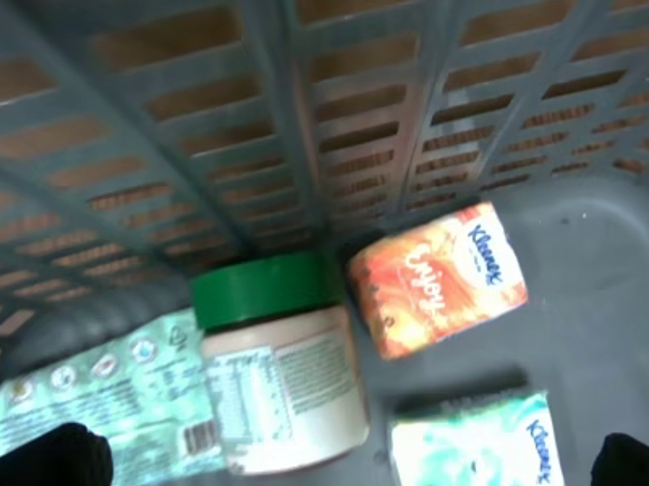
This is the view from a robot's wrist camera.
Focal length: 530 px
[request] For my lab report, what is the width of the orange Kleenex pack seen at column 439, row 279? Answer in a sentence.
[reply] The orange Kleenex pack seen at column 439, row 279 has a width of 53 millimetres.
[request] How long is the orange Kleenex pack seen at column 439, row 279, as best you can tell? Answer in a sentence.
[reply] The real-world length of the orange Kleenex pack seen at column 439, row 279 comes to approximately 78 millimetres.
[request] If I drew a straight line from the basket seen at column 106, row 135 to the teal packet seen at column 476, row 459, how long would it be? Answer in a sentence.
[reply] The actual distance between the basket seen at column 106, row 135 and the teal packet seen at column 476, row 459 is close to 204 millimetres.
